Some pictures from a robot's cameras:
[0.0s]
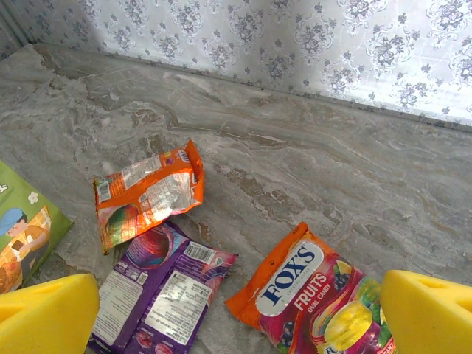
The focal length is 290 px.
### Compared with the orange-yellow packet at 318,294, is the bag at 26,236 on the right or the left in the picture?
left

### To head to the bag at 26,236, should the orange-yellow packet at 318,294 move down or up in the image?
up

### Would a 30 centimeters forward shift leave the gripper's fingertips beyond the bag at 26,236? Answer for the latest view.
Yes.

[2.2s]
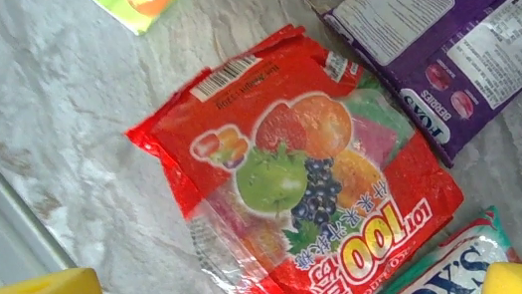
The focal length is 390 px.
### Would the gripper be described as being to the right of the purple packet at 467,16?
No.

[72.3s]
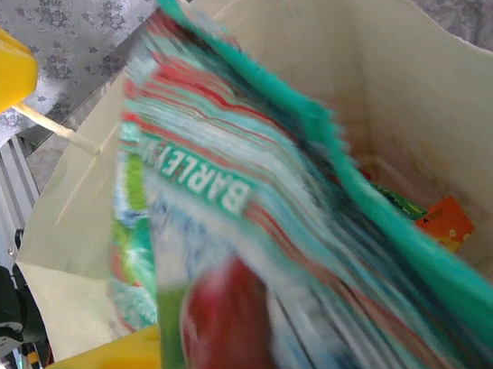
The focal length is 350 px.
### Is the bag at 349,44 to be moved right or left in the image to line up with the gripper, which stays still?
left

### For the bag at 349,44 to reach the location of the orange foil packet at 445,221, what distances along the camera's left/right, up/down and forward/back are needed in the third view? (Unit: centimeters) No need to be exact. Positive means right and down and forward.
5, 9, 1

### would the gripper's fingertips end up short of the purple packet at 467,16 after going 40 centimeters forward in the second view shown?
No.

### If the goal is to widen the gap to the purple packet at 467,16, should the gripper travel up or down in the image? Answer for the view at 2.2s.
down

